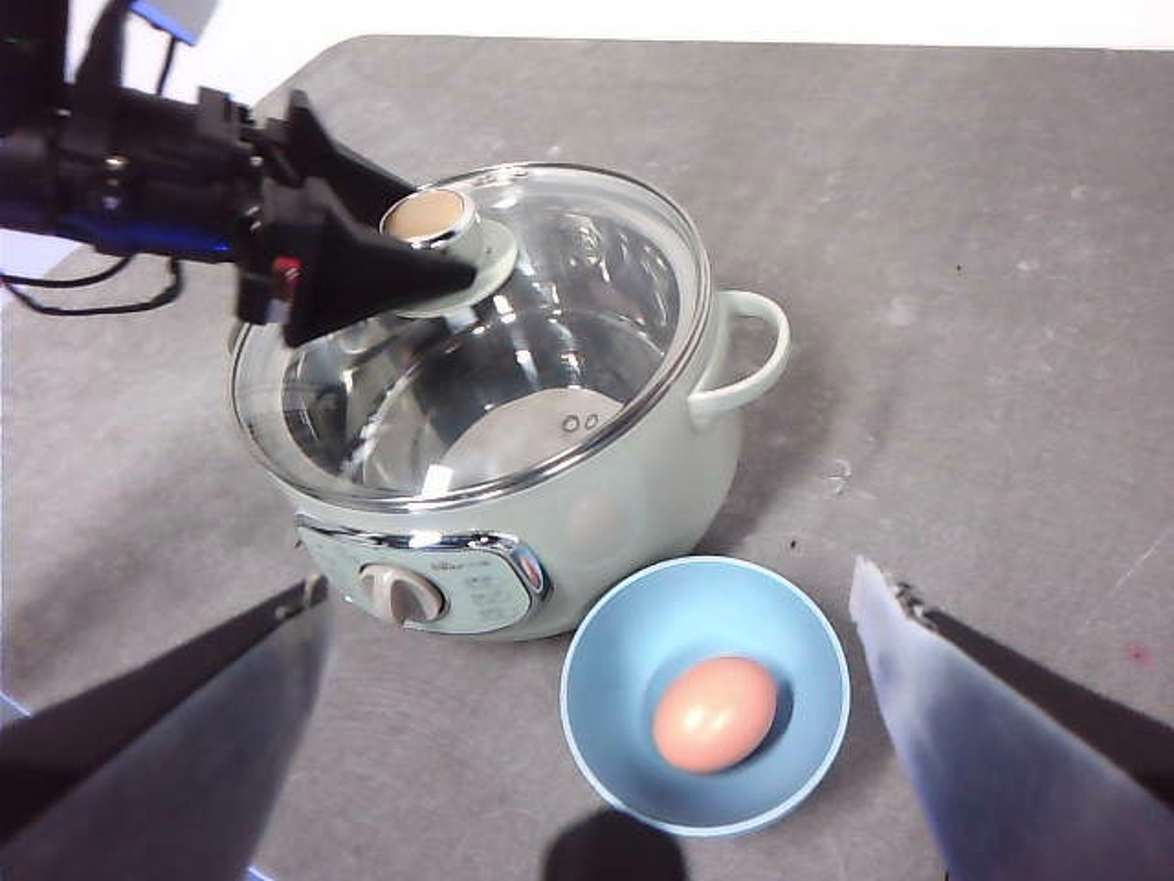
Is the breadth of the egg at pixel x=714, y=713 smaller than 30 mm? No.
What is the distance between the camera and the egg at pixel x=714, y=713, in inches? 14.0
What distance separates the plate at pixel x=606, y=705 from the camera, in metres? 0.378
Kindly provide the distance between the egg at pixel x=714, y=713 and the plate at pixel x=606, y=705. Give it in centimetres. 5.2
